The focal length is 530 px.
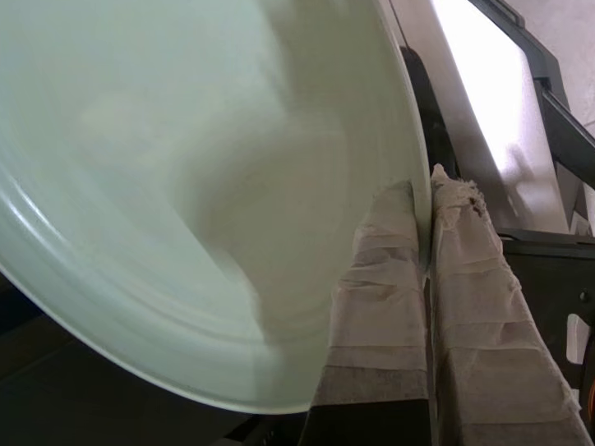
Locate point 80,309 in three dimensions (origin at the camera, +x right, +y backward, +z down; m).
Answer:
(-0.086, -0.228, 0.035)

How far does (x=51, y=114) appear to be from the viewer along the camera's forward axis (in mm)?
214

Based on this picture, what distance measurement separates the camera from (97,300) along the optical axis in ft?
0.76

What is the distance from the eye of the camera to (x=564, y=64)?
608 millimetres

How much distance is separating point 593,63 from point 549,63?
0.18 m

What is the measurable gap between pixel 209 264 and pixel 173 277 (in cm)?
1.8

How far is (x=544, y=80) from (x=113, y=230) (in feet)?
1.29

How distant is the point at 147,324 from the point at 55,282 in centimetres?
4.0

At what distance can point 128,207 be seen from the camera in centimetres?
22.8

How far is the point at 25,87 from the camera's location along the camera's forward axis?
0.683 feet

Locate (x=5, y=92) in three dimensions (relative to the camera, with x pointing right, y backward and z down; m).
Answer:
(-0.104, -0.209, -0.047)

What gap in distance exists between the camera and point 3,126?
8.49 inches

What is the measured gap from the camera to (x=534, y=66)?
44.8 centimetres

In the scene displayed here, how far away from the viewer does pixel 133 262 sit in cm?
23.4

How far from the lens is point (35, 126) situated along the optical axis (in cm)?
21.7

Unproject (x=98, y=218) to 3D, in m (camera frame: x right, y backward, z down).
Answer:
(-0.080, -0.232, -0.002)
